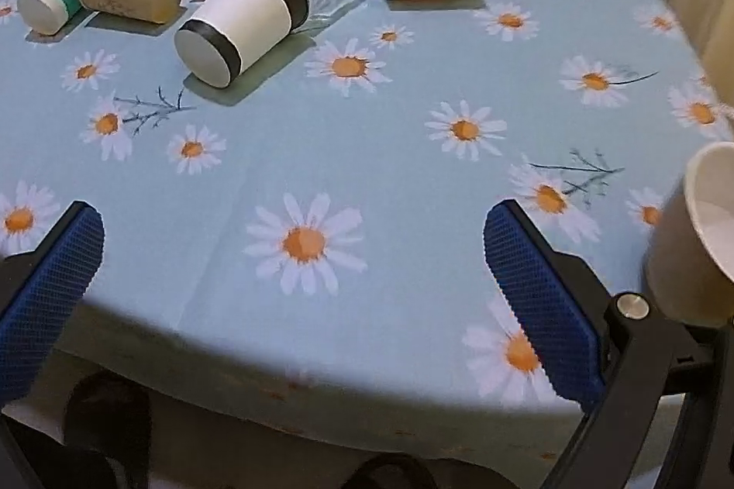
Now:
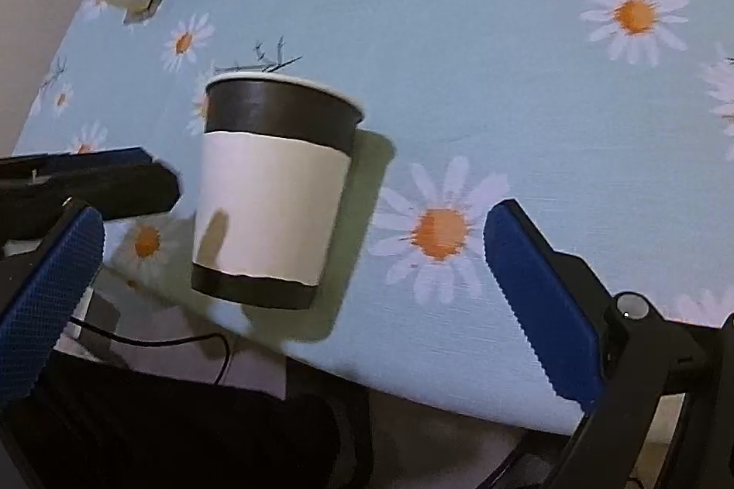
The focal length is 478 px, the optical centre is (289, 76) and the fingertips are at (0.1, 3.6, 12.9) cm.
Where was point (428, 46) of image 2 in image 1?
[306, 120]
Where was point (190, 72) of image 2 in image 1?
[89, 94]
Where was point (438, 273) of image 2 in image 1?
[301, 271]
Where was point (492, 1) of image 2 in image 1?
[360, 103]
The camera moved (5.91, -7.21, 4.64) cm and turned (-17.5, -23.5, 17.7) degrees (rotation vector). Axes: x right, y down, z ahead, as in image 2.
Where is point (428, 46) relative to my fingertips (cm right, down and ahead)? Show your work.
Same point in image 1: (306, 120)
Lens distortion: small
Corrected for the turn = (306, 120) rotated by (17.5, 23.5, -17.7) degrees = (509, -73)
Disparity in y = -73 - 46 = -119 px
Pixels from centre = -73 - 76 = -149 px
Depth = (focal length * move down - pixels from centre * move ahead) / disparity = (478 * (-7.21) - (-149) * 4.64) / (-119) = (-3446.38 - (-691.36)) / (-119) = -2755.02 / (-119) = 23.2 cm
Right of the camera: about 7.0 cm
Down from the camera: about -1.5 cm
Offset = (right, down, depth) - fingertips = (7.0, -1.5, 23.2) - (0.1, 3.6, 12.9) = (6.9, -5.1, 10.3) cm
Would the fingertips close on that exact spot? no
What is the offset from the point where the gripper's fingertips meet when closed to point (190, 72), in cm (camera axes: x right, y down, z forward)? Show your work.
Same point in image 1: (89, 94)
Lens distortion: too large to triangulate
Estimated depth: about 34.2 cm
Right of the camera = (x - centre x) * depth / focal length = (190 - 289) * 34.2 / 478 = -7.1 cm
Down from the camera = (y - centre y) * depth / focal length = (72 - 76) * 34.2 / 478 = -0.3 cm
Offset = (right, down, depth) - fingertips = (-7.1, -0.3, 34.2) - (0.1, 3.6, 12.9) = (-7.2, -3.9, 21.3) cm
Would the fingertips close on that exact spot? no
